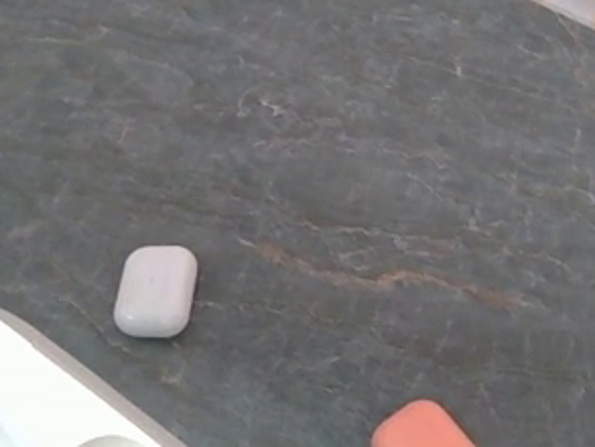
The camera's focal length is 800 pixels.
The distance between the lens and the surface at (423, 445) is thirty-nine centimetres.
A string stretched from the surface at (390, 27) to the surface at (488, 159) would measure fifteen centimetres.
Of the surface at (275, 114) and the surface at (380, 409), the camera is closer to the surface at (380, 409).
The actual distance between the surface at (329, 1) and the surface at (275, 114) is close to thirteen centimetres.
The distance separating the surface at (423, 445) and the surface at (380, 409) is roughly four centimetres.
For the surface at (390, 27) versus the surface at (488, 159), closer to the camera is the surface at (488, 159).
The surface at (329, 1) is at a depth of sixty-five centimetres.
The z-distance from the camera to the surface at (53, 210) is fifty-three centimetres.
